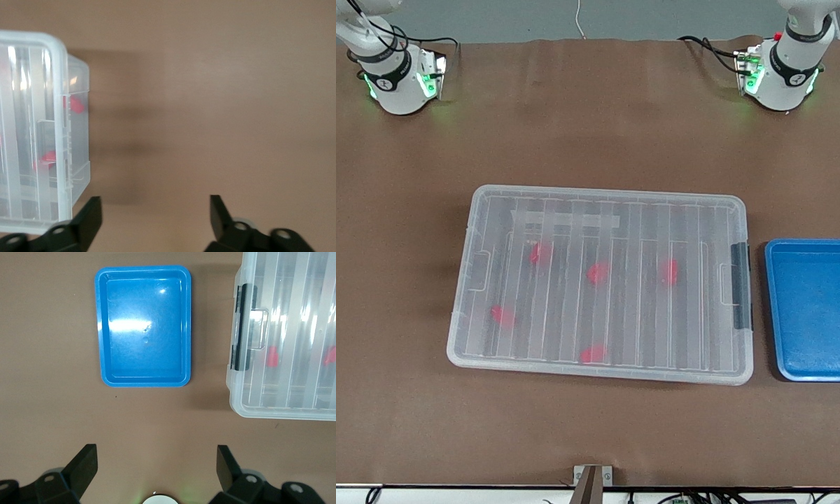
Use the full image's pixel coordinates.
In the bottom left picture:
1. In the real world, how wide is the blue tray near (144,382)? Round it.
about 10 inches
